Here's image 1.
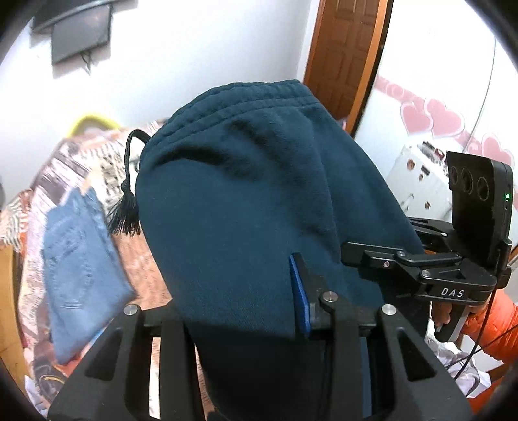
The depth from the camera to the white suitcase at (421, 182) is 66.1 centimetres.
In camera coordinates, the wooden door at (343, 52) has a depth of 135.5 centimetres.
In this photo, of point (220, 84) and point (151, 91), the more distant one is point (220, 84).
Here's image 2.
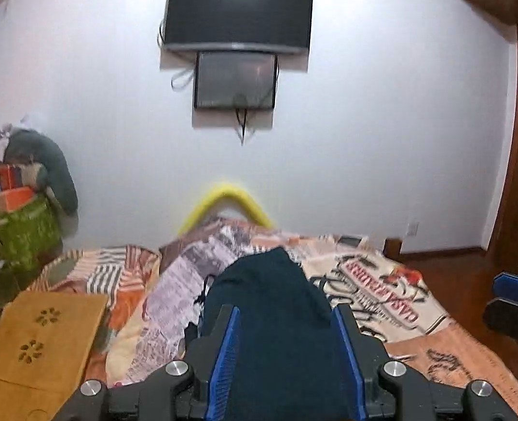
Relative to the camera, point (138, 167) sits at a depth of 145.5 centimetres.
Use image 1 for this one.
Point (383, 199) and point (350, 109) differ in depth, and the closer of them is point (383, 199).
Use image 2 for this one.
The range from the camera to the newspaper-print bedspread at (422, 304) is 59.4 centimetres.
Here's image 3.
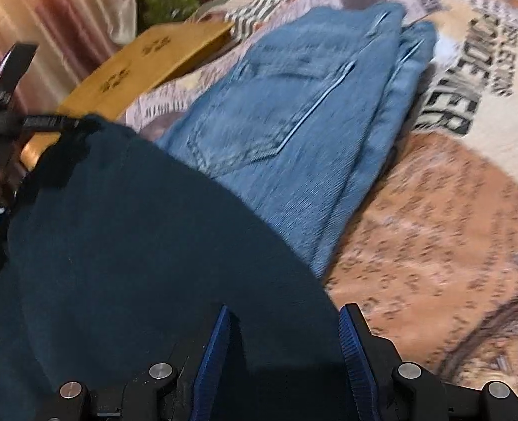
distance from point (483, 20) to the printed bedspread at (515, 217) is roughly 33.3 centimetres
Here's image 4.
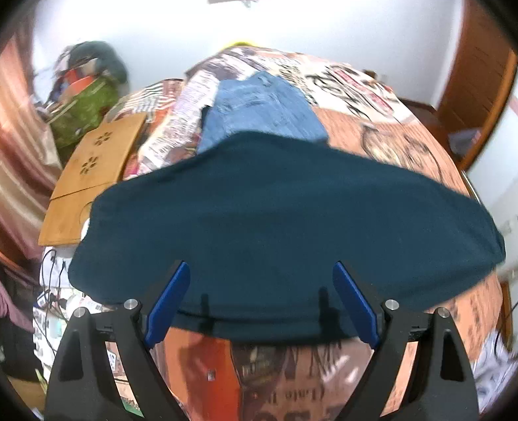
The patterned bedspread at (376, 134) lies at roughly 34.0 centimetres from the camera.
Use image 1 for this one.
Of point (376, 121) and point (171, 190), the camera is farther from point (376, 121).
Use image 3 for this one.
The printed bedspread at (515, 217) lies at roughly 13.8 centimetres from the camera.
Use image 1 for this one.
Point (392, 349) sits 4.3 centimetres from the camera.
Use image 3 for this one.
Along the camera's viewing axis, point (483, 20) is 27.4 centimetres out.
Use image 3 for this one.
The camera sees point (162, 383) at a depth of 6.7 centimetres.
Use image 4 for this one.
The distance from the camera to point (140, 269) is 21.0 centimetres.
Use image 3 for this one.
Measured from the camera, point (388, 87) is 16.7 centimetres away.
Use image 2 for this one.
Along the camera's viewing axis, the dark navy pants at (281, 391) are 32.2 centimetres out.
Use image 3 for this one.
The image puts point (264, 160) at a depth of 17.6 centimetres.
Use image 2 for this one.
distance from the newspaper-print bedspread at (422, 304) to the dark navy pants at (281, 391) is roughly 44.6 centimetres
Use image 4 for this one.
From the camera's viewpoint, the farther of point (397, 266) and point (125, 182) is point (125, 182).
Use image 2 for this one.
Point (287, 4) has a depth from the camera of 122.4 centimetres.
